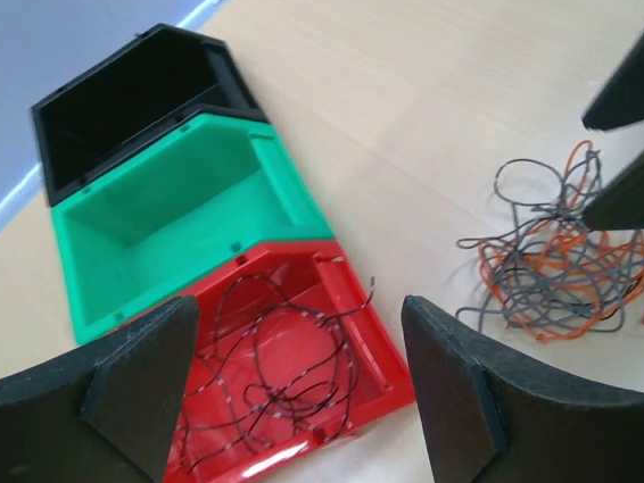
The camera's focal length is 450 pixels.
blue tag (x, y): No blue tag in view.
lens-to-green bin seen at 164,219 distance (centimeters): 38.9
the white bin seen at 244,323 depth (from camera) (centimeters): White bin not visible.
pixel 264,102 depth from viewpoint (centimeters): 42.2
